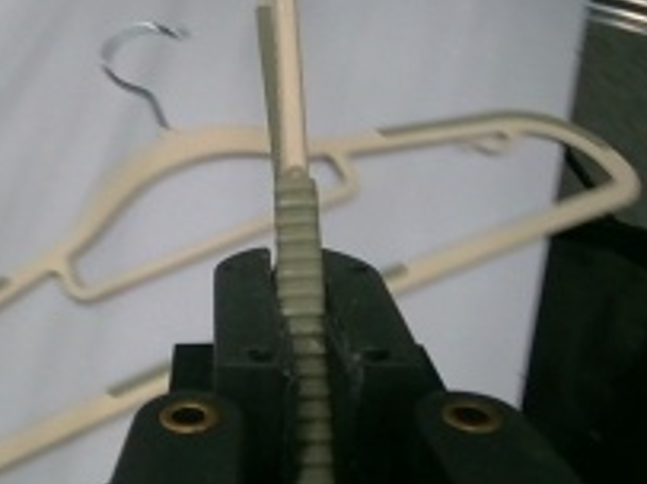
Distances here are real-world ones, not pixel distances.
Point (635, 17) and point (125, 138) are 1.05m apart.
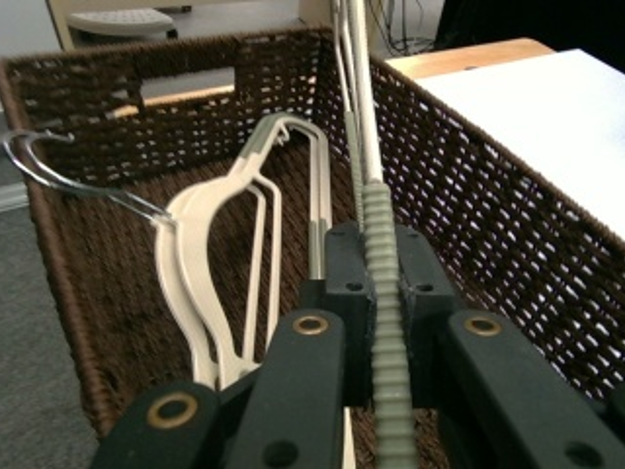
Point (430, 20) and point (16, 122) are 2.07m apart.
